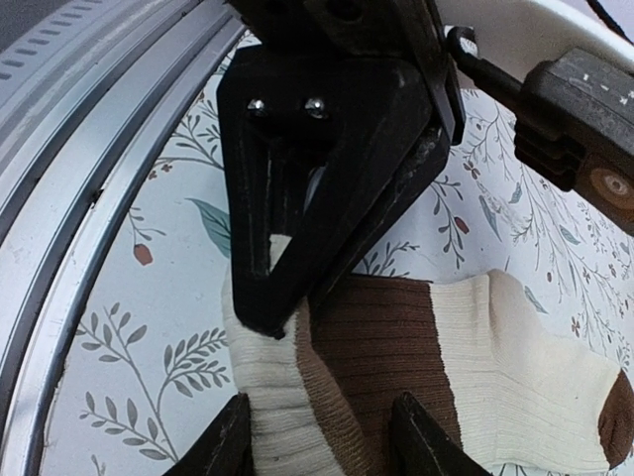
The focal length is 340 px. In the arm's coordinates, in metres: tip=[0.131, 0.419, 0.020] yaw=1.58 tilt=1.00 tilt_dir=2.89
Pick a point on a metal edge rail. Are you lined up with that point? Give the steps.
Metal edge rail: pixel (36, 243)
Where the gripper would land if lowered straight down: (323, 408)
Offset right in the picture ≈ -0.105 m
Offset up in the picture ≈ 0.044 m
Picture right, in the arm's axes = (cos(yaw), sin(yaw)) = (cos(1.58), sin(1.58)) = (-0.009, 1.000)
Picture up, in the arm's axes = (-sin(yaw), cos(yaw)) = (-1.000, -0.009)
Move = offset right · picture right + offset up · picture up = -0.105 · (-0.009, 1.000) + 0.044 · (-1.000, -0.009) = (-0.043, -0.105) m
Goal = tip + move = (0.131, 0.419) + (-0.043, -0.105) = (0.088, 0.314) m
Length of the move = √((-0.043)² + (-0.105)²) = 0.113 m
Lined up (within 0.02 m)? 0.113 ≥ 0.02, so no
